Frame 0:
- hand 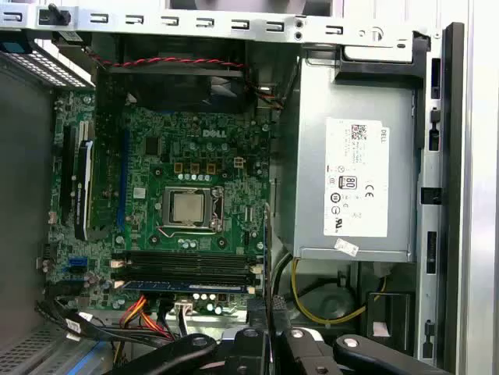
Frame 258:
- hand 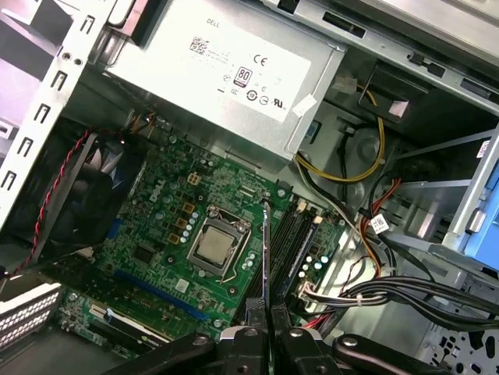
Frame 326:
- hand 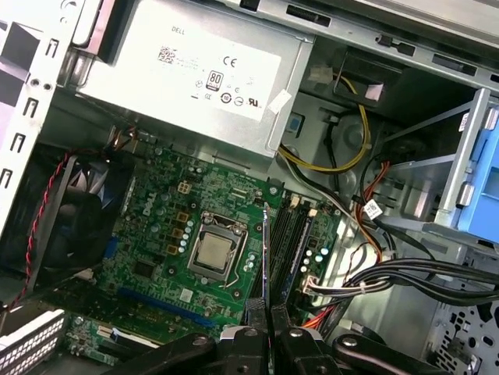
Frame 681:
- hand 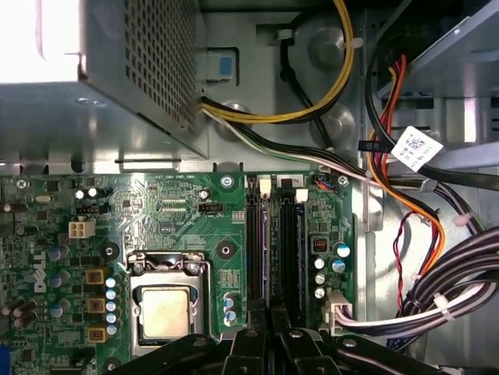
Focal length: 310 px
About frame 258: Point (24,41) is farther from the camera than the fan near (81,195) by 3.7 inches.
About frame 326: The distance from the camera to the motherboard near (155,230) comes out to 12.8 inches.
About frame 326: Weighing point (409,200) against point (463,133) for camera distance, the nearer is point (463,133).
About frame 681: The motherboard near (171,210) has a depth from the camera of 7.7 inches.
